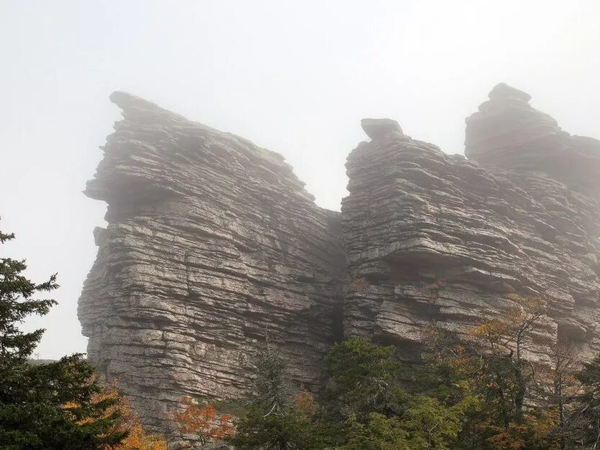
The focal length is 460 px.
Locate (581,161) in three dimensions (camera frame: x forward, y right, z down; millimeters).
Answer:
(60388, 35087, -7943)

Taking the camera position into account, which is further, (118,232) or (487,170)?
(487,170)

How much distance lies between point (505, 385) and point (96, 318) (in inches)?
1394

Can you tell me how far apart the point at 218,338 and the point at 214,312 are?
7.91ft

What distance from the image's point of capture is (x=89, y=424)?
10.3m

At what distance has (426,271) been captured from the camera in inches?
1797

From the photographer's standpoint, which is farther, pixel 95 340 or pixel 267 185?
pixel 267 185

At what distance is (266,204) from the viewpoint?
54.4 m

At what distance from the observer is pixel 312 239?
5572cm

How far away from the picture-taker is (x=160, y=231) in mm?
43618

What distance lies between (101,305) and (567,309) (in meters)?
45.8

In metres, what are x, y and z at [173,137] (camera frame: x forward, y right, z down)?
(51.87, -14.65, -10.11)

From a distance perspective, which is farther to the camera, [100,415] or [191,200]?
[191,200]

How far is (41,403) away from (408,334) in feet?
118

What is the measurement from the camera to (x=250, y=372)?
136 feet

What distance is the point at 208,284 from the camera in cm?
4292

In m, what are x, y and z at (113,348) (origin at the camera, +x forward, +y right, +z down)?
(37.95, -15.88, 10.52)

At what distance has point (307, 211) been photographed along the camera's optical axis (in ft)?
191

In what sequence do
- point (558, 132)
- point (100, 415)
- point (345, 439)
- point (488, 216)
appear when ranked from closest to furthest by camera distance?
1. point (100, 415)
2. point (345, 439)
3. point (488, 216)
4. point (558, 132)

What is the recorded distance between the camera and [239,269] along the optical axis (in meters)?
45.7

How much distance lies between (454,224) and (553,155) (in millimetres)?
22760

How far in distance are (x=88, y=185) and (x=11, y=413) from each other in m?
44.1

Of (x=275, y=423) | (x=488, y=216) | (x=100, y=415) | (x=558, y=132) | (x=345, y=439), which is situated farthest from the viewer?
(x=558, y=132)
